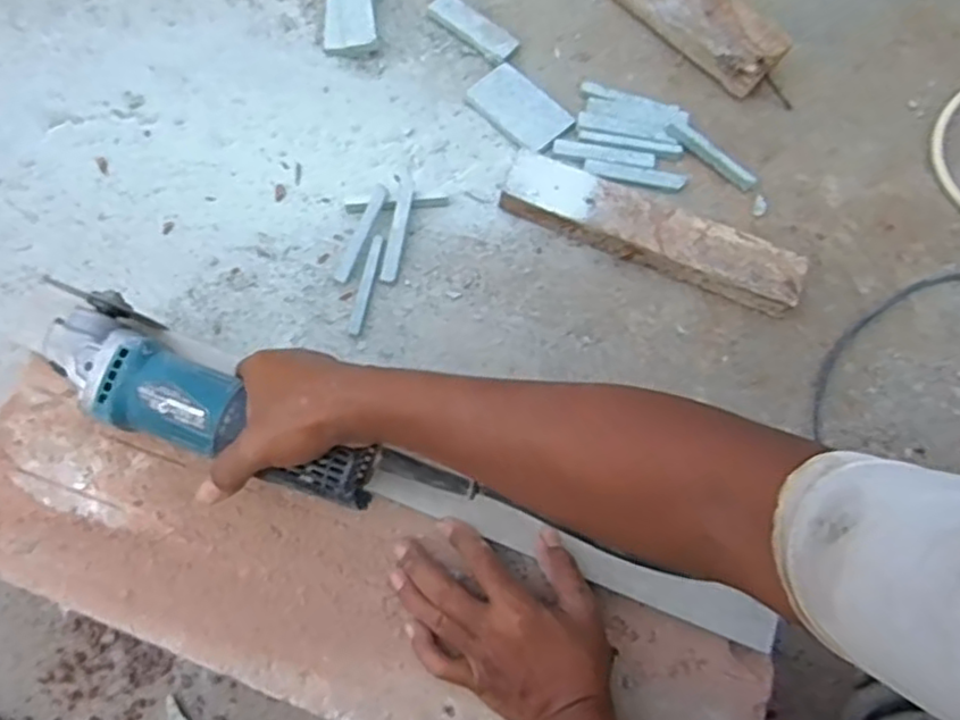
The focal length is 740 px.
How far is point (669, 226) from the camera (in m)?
0.663
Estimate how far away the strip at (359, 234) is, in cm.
68.9
